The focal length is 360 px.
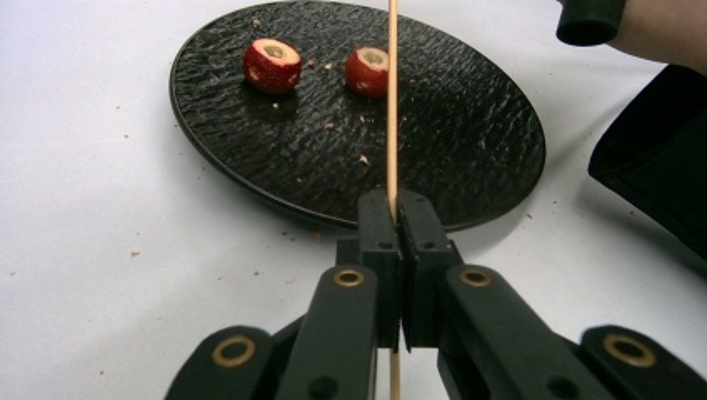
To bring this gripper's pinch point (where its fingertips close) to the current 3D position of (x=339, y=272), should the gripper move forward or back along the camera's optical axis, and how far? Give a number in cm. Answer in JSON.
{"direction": "back", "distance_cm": 4.0}

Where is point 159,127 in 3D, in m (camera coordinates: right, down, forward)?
(-0.100, -0.037, 0.184)

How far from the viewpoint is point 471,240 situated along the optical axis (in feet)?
0.576

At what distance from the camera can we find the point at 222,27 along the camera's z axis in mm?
218

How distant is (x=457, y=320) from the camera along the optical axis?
6.5cm

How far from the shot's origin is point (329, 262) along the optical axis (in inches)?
6.01

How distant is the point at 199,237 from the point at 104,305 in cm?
4.0

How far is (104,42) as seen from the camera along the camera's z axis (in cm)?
22.2

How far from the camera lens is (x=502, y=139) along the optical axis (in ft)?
0.682

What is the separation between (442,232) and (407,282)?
0.55 inches

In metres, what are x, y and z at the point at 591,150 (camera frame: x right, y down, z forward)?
(0.164, -0.034, 0.249)

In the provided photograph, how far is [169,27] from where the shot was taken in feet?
0.810

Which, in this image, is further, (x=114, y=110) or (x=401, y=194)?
(x=114, y=110)

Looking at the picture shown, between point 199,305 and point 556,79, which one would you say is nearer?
point 199,305

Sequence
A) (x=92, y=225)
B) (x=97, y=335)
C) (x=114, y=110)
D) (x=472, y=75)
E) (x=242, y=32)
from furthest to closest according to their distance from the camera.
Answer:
1. (x=472, y=75)
2. (x=242, y=32)
3. (x=114, y=110)
4. (x=92, y=225)
5. (x=97, y=335)

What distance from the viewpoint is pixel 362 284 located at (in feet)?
0.228

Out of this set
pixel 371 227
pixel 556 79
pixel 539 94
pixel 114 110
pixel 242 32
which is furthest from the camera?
pixel 556 79

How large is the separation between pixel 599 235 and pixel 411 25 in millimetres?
194

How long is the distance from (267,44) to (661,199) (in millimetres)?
218

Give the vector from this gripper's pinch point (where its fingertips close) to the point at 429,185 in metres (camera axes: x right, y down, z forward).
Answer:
(0.027, -0.014, 0.062)

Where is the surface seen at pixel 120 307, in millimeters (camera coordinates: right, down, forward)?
(-82, 38, 126)

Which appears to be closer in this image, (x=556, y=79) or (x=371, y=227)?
(x=371, y=227)

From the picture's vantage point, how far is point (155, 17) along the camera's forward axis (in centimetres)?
25.2

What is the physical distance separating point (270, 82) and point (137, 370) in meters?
0.144

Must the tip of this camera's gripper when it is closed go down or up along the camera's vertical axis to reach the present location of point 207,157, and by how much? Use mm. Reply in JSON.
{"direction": "up", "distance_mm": 25}

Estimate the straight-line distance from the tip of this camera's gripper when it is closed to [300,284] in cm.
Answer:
5.0

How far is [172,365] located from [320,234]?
0.242 feet
